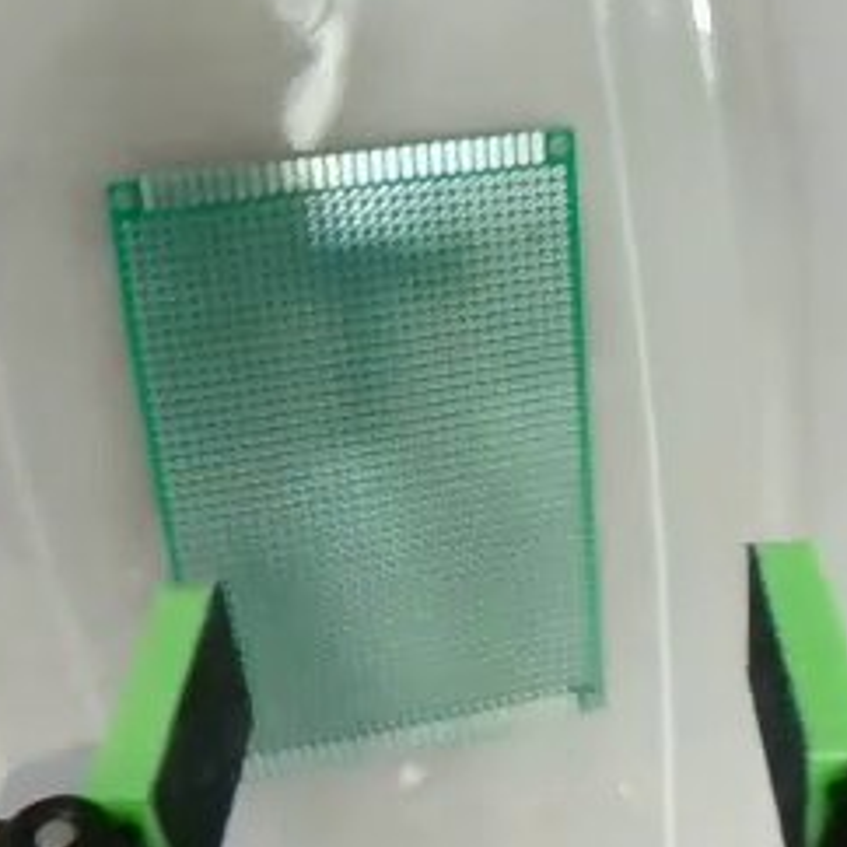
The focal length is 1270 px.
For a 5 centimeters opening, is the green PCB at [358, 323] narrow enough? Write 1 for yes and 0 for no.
0

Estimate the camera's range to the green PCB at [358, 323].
22.2 centimeters

